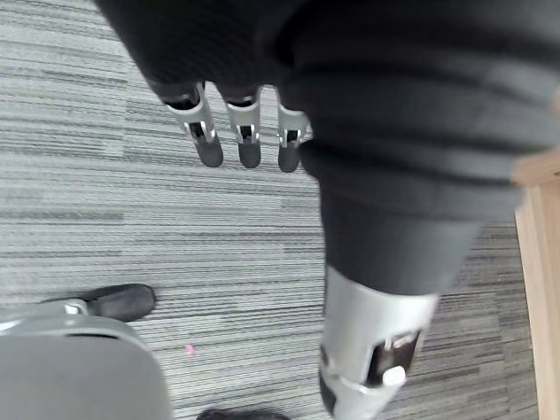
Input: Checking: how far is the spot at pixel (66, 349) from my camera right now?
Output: 19.9 centimetres
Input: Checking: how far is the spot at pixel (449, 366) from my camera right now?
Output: 66.7 centimetres
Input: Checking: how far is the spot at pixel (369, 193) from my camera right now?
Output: 5.4 centimetres
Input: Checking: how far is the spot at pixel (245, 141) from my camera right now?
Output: 16.8 centimetres
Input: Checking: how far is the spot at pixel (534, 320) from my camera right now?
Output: 73.8 centimetres
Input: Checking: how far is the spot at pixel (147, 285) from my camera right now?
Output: 52.2 centimetres
